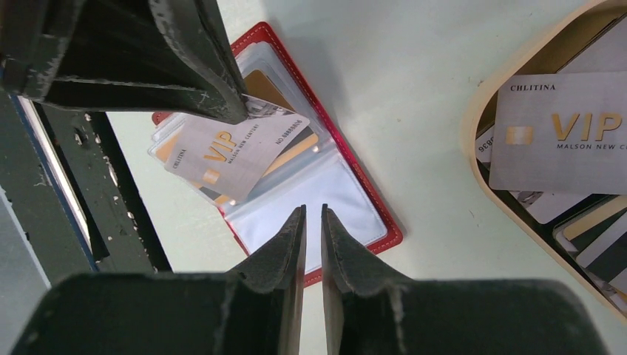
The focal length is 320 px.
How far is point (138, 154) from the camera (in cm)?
23.8
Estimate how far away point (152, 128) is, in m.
0.228
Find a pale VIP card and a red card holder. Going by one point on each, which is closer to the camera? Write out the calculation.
Pale VIP card: at (560, 129), depth ≈ 14.3 cm
Red card holder: at (259, 33), depth ≈ 18.9 cm
Depths: 14.3 < 18.9
Closer: pale VIP card
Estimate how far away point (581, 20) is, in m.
0.134
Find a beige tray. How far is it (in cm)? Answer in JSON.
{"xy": [580, 32], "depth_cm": 13.7}
